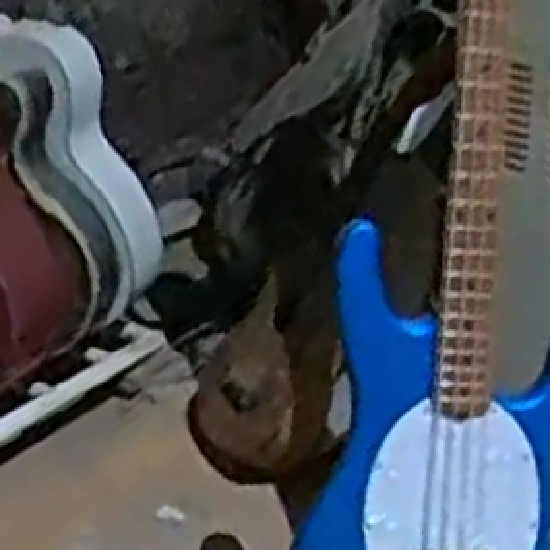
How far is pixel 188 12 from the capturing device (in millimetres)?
2218

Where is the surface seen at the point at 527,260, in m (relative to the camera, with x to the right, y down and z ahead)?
(0.273, -0.016, 1.461)

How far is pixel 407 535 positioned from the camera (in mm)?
1370

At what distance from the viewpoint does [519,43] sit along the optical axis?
141.9cm

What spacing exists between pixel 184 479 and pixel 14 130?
527mm

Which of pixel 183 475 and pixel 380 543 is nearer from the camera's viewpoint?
pixel 380 543

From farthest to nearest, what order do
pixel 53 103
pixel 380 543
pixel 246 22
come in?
pixel 246 22 > pixel 53 103 > pixel 380 543

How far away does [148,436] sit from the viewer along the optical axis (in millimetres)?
1966

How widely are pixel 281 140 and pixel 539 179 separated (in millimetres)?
532

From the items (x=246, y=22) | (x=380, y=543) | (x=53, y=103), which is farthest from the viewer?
(x=246, y=22)

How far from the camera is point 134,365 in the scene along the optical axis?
2.049 meters

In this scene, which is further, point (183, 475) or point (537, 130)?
point (183, 475)

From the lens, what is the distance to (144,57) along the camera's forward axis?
2268 mm

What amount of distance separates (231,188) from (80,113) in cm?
23.9

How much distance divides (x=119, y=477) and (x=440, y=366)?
690 millimetres

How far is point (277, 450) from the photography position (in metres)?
1.846

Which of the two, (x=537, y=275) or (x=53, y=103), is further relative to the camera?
(x=53, y=103)

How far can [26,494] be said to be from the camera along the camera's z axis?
186.4 centimetres

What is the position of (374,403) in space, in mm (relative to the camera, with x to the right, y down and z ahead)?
(100, 128, 1359)

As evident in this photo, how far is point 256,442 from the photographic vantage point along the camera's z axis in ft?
6.062

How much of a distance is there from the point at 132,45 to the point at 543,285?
1.040 m

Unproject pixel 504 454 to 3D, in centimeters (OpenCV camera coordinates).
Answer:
(22.9, 17.9, 136.2)

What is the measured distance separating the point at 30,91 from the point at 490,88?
74.8 centimetres
